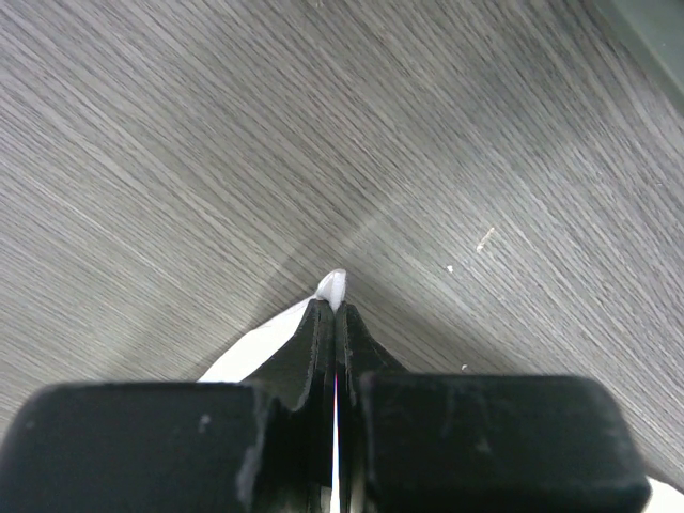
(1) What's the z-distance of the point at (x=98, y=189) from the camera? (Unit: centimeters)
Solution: 15.3 cm
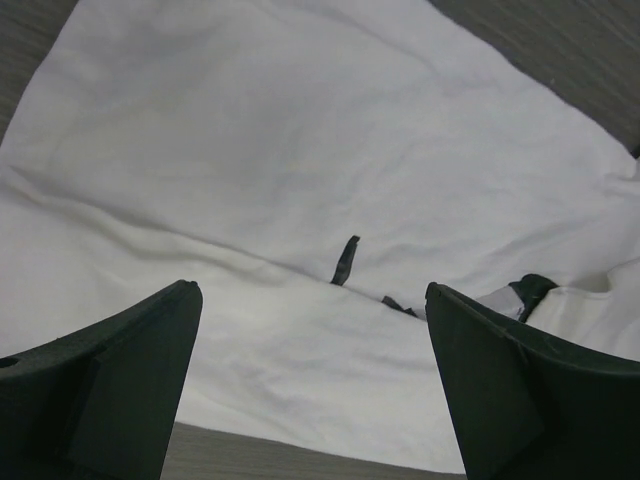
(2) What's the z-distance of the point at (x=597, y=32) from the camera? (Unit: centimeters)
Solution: 28.4 cm
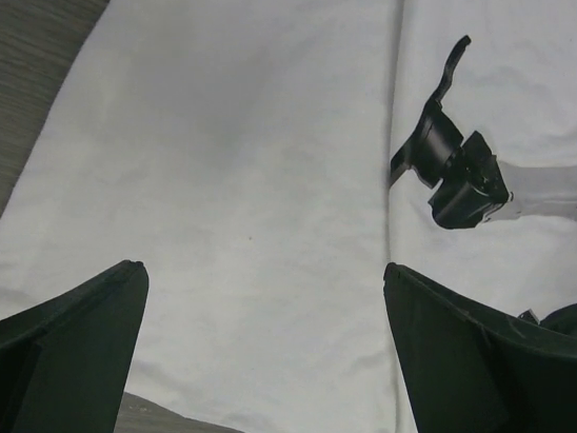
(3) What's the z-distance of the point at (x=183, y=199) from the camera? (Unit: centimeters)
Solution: 22.7 cm
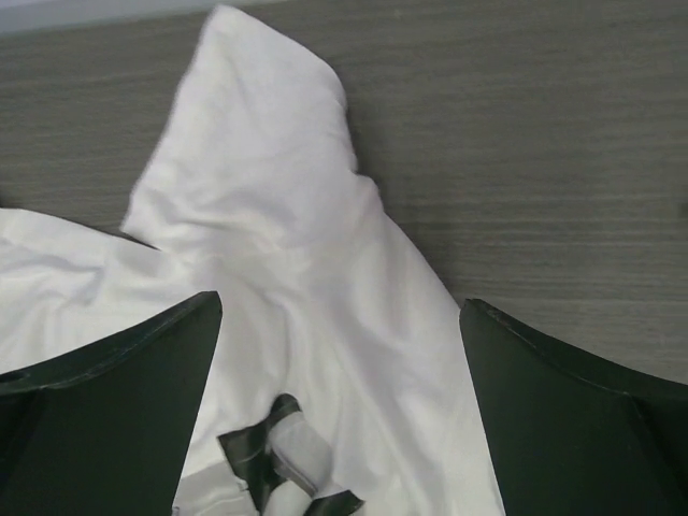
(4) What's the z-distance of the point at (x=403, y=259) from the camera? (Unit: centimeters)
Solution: 26.4 cm
